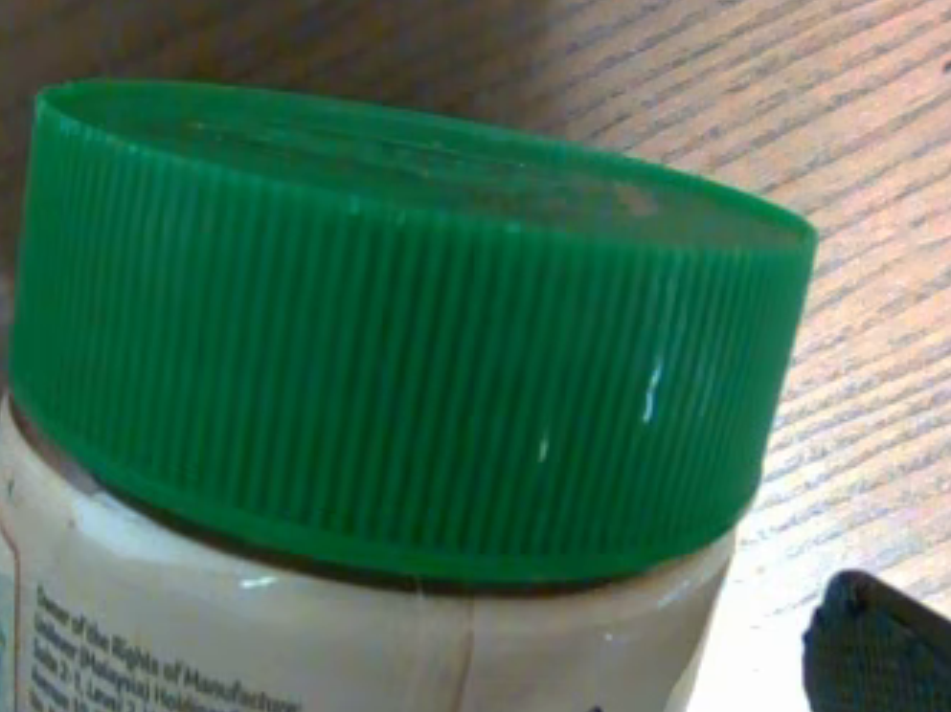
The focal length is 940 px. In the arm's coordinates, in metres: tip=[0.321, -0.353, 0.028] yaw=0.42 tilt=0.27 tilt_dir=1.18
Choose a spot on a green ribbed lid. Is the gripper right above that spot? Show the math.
Green ribbed lid: at (412, 334)
Going straight down, the gripper lands at: (333, 476)
Offset right in the picture ≈ -0.004 m
Offset up in the picture ≈ 0.040 m
Picture right, in the arm's axes = (cos(yaw), sin(yaw)) = (cos(0.42), sin(0.42)) = (0.913, 0.408)
Picture up, in the arm's axes = (-sin(yaw), cos(yaw)) = (-0.408, 0.913)
Move = offset right * picture right + offset up * picture up = -0.004 * (0.913, 0.408) + 0.040 * (-0.408, 0.913) = (-0.020, 0.035) m
Target = tip + move = (0.321, -0.353) + (-0.020, 0.035) = (0.301, -0.318) m
Distance to move = sqrt((-0.020)^2 + 0.035^2) = 0.040 m
Lined up (within 0.02 m)? 0.040 >= 0.02, so no
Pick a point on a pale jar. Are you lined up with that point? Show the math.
Pale jar: at (323, 664)
Going straight down, the gripper lands at: (333, 476)
Offset right in the picture ≈ -0.009 m
Offset up in the picture ≈ 0.018 m, ignoring height (the point only appears below the landing spot because of the viewpoint)
Picture right, in the arm's axes = (cos(yaw), sin(yaw)) = (cos(0.42), sin(0.42)) = (0.913, 0.408)
Picture up, in the arm's axes = (-sin(yaw), cos(yaw)) = (-0.408, 0.913)
Move = offset right * picture right + offset up * picture up = -0.009 * (0.913, 0.408) + 0.018 * (-0.408, 0.913) = (-0.016, 0.013) m
Target = tip + move = (0.321, -0.353) + (-0.016, 0.013) = (0.305, -0.340) m
Distance to move = sqrt((-0.016)^2 + 0.013^2) = 0.021 m
Lined up (within 0.02 m)? 0.021 >= 0.02, so no
